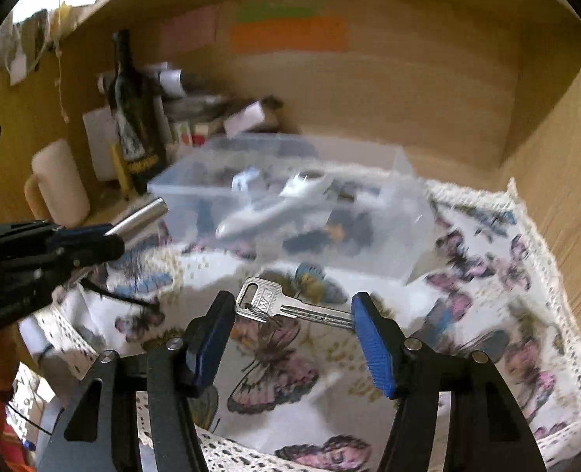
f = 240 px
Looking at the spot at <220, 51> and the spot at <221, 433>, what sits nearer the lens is the spot at <221, 433>.
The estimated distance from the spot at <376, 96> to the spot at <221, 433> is 45.6 cm.
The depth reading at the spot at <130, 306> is 18.4 cm.
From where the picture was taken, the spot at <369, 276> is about 20.9 cm away.
